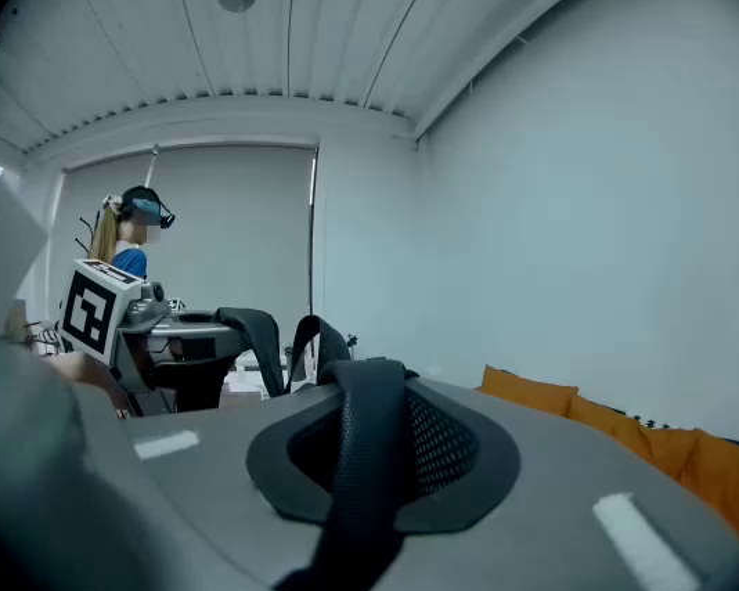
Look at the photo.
Operator: Quick one: the surface at <359, 242> or the surface at <478, 314>, which is farther out from the camera? Answer in JSON.
Robot: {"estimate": "surface at <359, 242>"}
Operator: what is distance between the surface at <501, 133> and the surface at <224, 223>
(in metres) Answer in JSON.
Robot: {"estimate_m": 2.40}
Operator: How far into the scene is the surface at <224, 223>, counting from the camera (metres)? Answer in JSON.
Robot: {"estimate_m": 1.74}
Operator: Need depth of the surface at <356, 234> from the camera. (in metres) Answer in JSON.
Robot: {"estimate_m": 1.84}
Operator: From the camera's point of view, is the surface at <400, 129> or the surface at <501, 133> farther away? Answer in JSON.
Robot: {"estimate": "surface at <400, 129>"}
Operator: Camera distance of the surface at <366, 319> (metres)? Answer in JSON.
Robot: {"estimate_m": 1.87}
